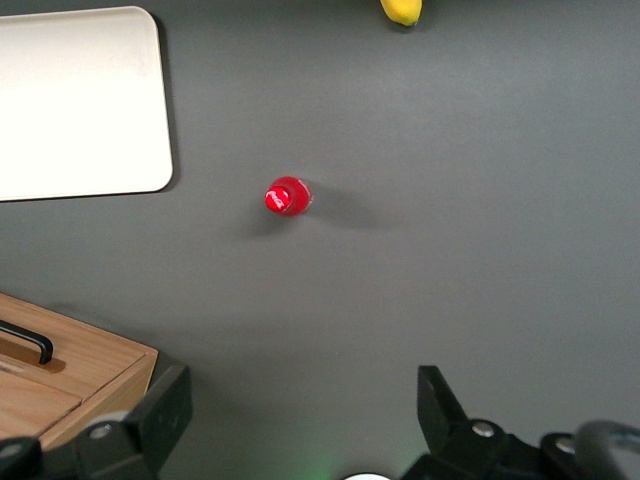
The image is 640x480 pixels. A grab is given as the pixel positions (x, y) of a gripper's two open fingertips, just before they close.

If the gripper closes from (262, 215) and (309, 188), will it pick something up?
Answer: Yes

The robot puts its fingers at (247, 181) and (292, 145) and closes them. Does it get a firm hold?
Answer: No

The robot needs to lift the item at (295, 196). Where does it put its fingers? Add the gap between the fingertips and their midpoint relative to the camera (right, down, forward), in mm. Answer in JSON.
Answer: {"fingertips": [[281, 175], [295, 223]], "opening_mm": 57, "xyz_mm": [-41, -47, 444]}

